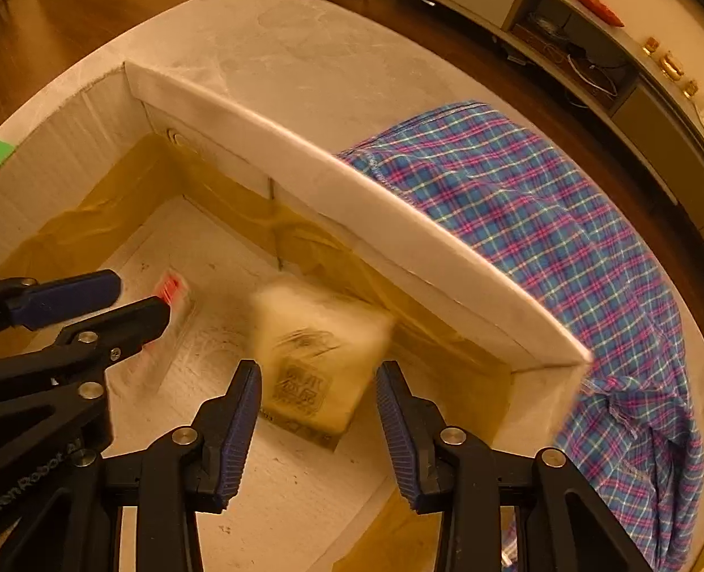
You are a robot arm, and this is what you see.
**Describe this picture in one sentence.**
Black robot gripper fingers reach into an open box holding a blurry pale packet and a small clear item with red on it, with some fabric lying beside the box on a table.

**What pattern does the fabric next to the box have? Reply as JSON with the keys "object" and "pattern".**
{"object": "fabric", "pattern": "plaid"}

**What depth would a depth sensor at the camera report for the point at (386, 56)?**
32.1 centimetres.

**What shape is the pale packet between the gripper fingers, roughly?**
Roughly square

**Depth order question: does the point at (385, 198) come after the point at (510, 173) going away from the camera? True or false?**
False.

**Checking: how far is the point at (419, 491) from my camera right now?**
6.5 centimetres.

**Compare the checked cloth near (573, 213) with the point at (208, 251): which one is closer to the camera?**
The point at (208, 251).

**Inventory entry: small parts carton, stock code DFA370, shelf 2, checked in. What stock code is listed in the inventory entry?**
DFA370

